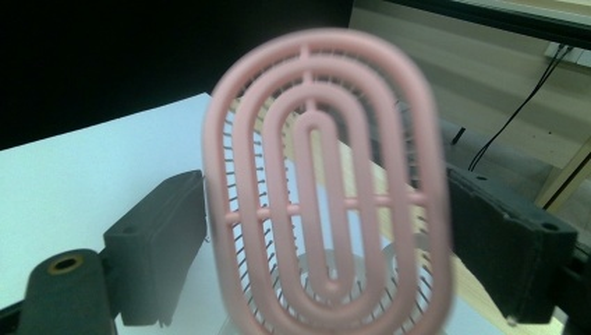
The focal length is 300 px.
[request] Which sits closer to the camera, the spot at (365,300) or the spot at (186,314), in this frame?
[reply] spot at (365,300)
